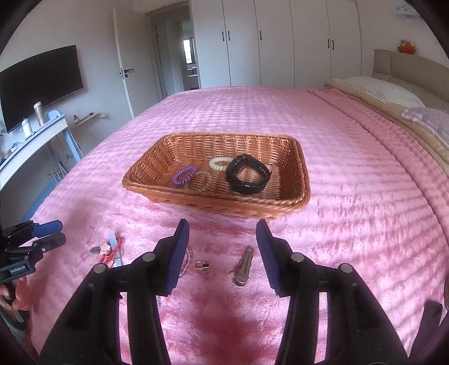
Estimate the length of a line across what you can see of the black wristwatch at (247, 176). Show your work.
Actual span ~ 6.6 cm
Endpoints: (228, 165), (264, 187)
Span in pixels = sqrt((264 - 228)**2 + (187 - 165)**2) = 42 px
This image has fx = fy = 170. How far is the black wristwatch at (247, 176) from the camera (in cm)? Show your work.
Depth = focal length * actual span / span in pixels = 170 * 6.6 / 42 = 26.7 cm
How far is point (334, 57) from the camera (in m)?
1.349
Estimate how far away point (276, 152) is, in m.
0.335
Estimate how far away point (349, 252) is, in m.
0.181
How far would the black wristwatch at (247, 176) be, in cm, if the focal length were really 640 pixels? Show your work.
Depth = focal length * actual span / span in pixels = 640 * 6.6 / 42 = 100.6 cm
